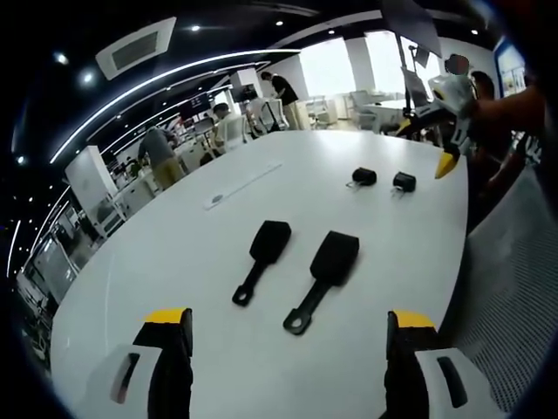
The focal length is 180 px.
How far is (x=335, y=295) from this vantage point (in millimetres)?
233

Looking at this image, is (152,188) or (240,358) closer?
(240,358)

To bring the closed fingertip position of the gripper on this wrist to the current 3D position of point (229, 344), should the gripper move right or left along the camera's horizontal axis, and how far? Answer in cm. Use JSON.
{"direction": "left", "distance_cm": 8.5}

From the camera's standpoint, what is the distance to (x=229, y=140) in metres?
2.337

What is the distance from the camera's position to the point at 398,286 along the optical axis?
0.212 metres

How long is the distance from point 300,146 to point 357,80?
439.2 centimetres

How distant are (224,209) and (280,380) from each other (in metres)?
0.438

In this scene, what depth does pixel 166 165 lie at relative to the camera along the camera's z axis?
88.80 inches

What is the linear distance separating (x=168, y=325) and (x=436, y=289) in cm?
29.4

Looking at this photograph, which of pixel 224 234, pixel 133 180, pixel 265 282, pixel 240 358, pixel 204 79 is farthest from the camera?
pixel 204 79

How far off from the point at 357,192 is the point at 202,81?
6943 millimetres

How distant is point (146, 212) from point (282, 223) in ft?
2.639

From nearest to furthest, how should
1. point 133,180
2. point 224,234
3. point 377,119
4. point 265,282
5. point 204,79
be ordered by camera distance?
1. point 265,282
2. point 224,234
3. point 377,119
4. point 133,180
5. point 204,79

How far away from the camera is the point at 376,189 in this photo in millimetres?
392

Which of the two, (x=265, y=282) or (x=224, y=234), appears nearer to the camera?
(x=265, y=282)

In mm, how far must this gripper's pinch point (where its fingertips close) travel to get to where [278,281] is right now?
164

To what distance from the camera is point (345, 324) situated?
0.649 ft

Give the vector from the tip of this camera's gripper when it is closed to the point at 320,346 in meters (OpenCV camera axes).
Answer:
(0.034, 0.090, 0.068)

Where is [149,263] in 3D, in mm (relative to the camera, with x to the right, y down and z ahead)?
(-382, 110, 395)

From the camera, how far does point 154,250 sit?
43.6 cm

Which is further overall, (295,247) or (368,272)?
(295,247)

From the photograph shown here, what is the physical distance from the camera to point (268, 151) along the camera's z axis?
826 mm

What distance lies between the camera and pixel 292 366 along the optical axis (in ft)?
0.563

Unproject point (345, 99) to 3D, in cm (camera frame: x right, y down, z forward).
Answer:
(143.6, -312.0, 374.4)

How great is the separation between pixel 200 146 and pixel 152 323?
11.009 feet

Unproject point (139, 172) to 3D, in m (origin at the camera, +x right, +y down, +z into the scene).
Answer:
(-2.598, -0.885, 2.371)

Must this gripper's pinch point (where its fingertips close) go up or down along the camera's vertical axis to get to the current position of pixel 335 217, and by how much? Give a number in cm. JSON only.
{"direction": "up", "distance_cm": 6.9}
